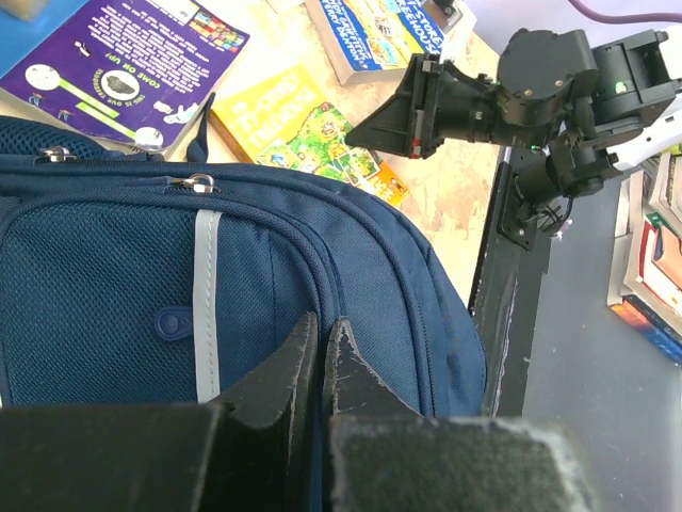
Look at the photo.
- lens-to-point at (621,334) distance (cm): 69.5
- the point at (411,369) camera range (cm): 17.2
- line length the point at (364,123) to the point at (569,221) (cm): 43.6
